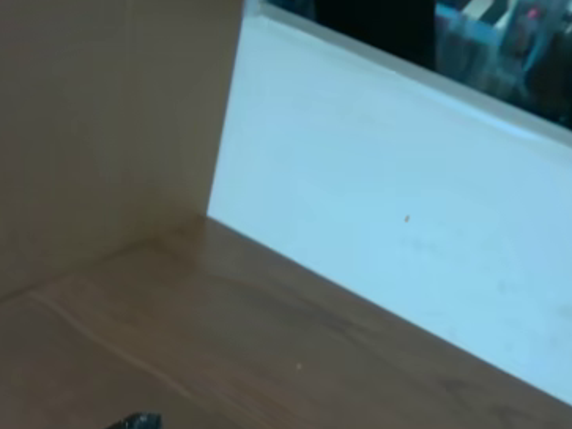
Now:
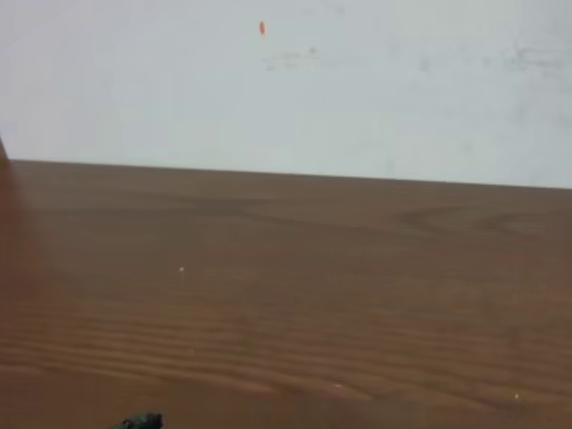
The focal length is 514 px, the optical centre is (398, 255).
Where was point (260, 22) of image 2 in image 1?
[408, 215]
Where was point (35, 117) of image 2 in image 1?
[238, 202]
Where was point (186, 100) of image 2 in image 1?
[338, 236]
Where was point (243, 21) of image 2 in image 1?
[397, 211]
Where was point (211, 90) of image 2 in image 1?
[357, 238]
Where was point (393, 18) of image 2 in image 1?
[493, 251]
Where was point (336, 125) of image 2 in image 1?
[427, 294]
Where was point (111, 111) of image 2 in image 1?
[287, 220]
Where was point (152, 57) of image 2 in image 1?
[330, 204]
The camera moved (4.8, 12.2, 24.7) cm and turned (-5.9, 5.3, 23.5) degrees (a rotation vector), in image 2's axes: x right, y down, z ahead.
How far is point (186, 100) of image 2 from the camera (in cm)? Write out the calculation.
Same point in image 1: (338, 236)
Lens distortion: small
With the camera's turn undone = (338, 236) rotated by (5.9, -5.3, -23.5) degrees = (276, 219)
Parallax in y = 219 - 100 = 119 px
Pixels from centre = 219 - 255 = -36 px
Depth = (focal length · move down - pixels from centre · move ahead) / parallax = (514 · 12.2 - (-36) · 24.7) / 119 = (6270.8 - (-889.2)) / 119 = 7160 / 119 = 60.2 cm
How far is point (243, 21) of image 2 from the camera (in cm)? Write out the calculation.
Same point in image 1: (397, 211)
Lens distortion: small
With the camera's turn undone = (397, 211) rotated by (5.9, -5.3, -23.5) degrees = (322, 172)
Parallax in y = 172 - 21 = 151 px
Pixels from centre = 172 - 255 = -83 px
Depth = (focal length · move down - pixels from centre · move ahead) / parallax = (514 · 12.2 - (-83) · 24.7) / 151 = (6270.8 - (-2050.1)) / 151 = 8320.9 / 151 = 55.1 cm
